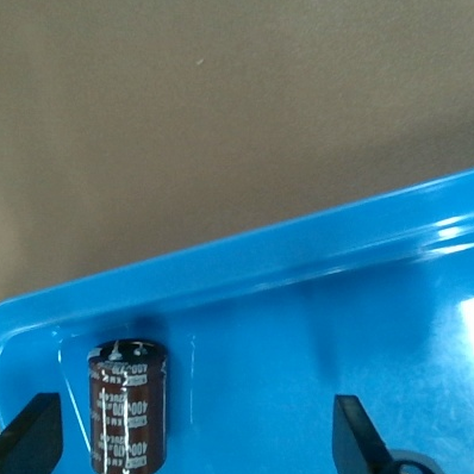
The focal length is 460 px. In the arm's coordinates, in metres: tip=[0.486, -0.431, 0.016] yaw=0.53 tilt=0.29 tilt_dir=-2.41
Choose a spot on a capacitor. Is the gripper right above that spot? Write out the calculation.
Capacitor: at (128, 407)
Going straight down, the gripper lands at: (217, 390)
Offset right in the image ≈ -0.024 m
Offset up in the image ≈ 0.004 m
Image right, in the arm's axes = (cos(yaw), sin(yaw)) = (cos(0.53), sin(0.53)) = (0.863, 0.506)
Image up, in the arm's axes = (-sin(yaw), cos(yaw)) = (-0.506, 0.863)
Move = offset right × image right + offset up × image up = -0.024 × (0.863, 0.506) + 0.004 × (-0.506, 0.863) = (-0.023, -0.009) m
Goal = tip + move = (0.486, -0.431) + (-0.023, -0.009) = (0.463, -0.440) m
Distance to move = √((-0.023)² + (-0.009)²) = 0.025 m
Lined up (within 0.02 m)? 0.025 ≥ 0.02, so no
